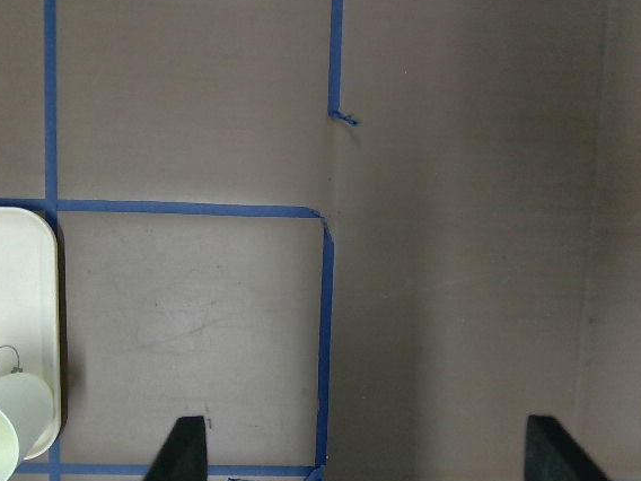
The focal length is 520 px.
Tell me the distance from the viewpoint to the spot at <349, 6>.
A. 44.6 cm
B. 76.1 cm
A. 44.6 cm
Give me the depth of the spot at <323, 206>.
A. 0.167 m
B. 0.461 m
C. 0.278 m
B. 0.461 m
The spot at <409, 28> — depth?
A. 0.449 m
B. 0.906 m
A. 0.449 m
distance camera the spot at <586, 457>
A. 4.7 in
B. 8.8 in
A. 4.7 in
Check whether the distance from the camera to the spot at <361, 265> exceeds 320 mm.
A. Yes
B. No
A. Yes
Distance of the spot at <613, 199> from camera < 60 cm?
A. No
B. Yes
B. Yes
